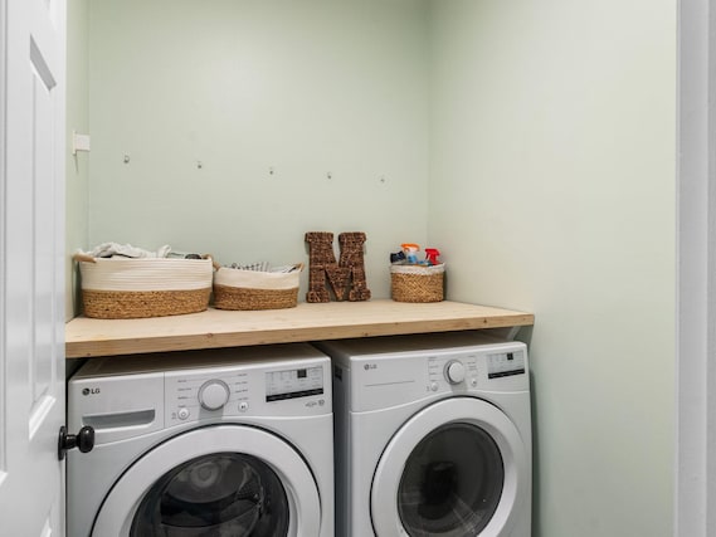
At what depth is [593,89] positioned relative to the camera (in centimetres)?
130

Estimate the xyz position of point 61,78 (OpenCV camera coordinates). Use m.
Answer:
(-0.58, -0.37, 0.88)

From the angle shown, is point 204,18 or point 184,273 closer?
point 184,273

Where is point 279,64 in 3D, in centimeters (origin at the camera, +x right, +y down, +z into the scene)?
(-34, -88, 195)

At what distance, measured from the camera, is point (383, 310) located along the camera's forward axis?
1691 mm

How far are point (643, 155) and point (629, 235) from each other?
0.68ft

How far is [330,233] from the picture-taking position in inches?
78.9

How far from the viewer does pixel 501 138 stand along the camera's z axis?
1.67 m

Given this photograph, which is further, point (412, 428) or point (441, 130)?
point (441, 130)

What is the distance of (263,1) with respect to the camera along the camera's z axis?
192 cm

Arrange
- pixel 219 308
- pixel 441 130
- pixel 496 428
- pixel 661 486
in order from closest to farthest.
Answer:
pixel 661 486 → pixel 496 428 → pixel 219 308 → pixel 441 130

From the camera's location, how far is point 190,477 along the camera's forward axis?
1.20 meters

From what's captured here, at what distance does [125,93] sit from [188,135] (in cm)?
26

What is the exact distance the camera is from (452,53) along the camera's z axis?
198 centimetres

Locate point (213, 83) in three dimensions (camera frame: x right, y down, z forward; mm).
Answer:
(-593, -757, 1848)

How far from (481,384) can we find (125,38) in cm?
181

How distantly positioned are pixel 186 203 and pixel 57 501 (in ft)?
3.93

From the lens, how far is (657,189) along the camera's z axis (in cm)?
113

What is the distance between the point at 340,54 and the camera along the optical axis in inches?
80.9

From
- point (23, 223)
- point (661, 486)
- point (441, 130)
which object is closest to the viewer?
point (23, 223)

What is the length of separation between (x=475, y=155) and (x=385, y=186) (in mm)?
458

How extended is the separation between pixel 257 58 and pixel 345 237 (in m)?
0.84

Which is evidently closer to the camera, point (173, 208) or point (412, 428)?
point (412, 428)
